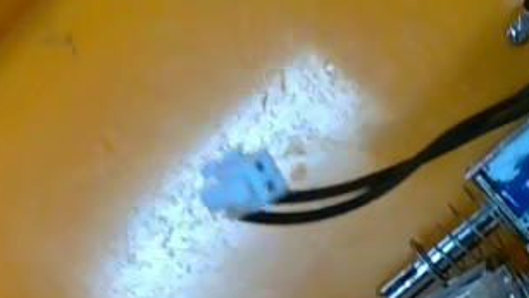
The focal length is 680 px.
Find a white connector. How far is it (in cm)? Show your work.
Position in the image: (236, 183)
Endpoints: (204, 202), (276, 165)
Apparent size = sqrt((276 - 204)**2 + (202 - 165)**2) = 81 px
True size ~ 1.5 cm
Distance from the camera = focal length * true size / apparent size = 680 * 1.5 / 81 = 12.6 cm
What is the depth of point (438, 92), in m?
0.12
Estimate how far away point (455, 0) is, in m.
0.12
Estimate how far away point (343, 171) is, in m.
0.12
